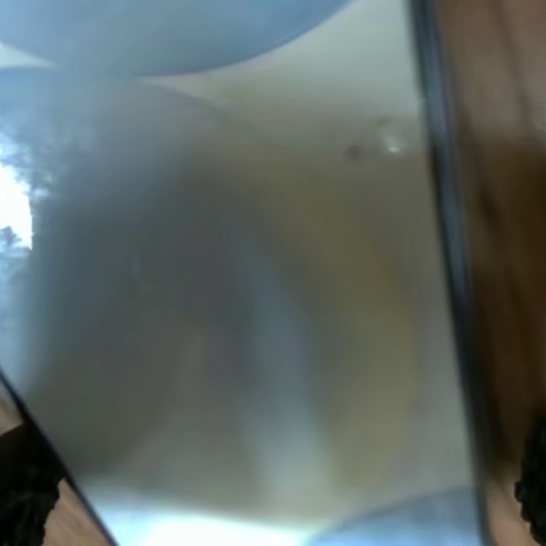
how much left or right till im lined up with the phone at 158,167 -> left by 1.9 cm
